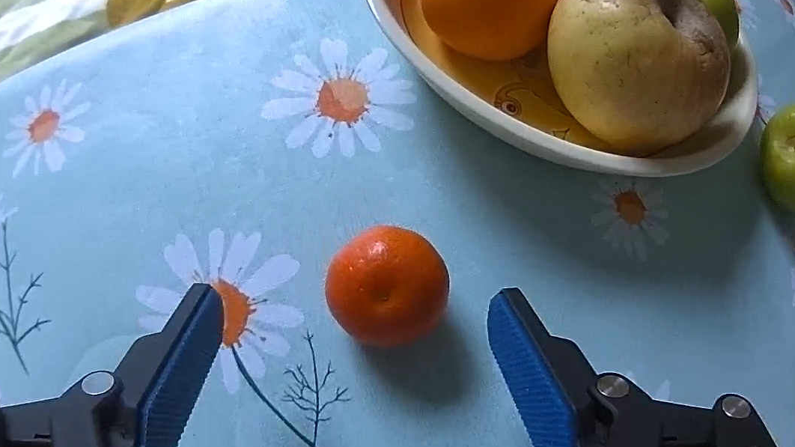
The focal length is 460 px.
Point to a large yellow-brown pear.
(638, 58)
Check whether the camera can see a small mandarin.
Yes.
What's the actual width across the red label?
This image doesn't seem to have a red label in it.
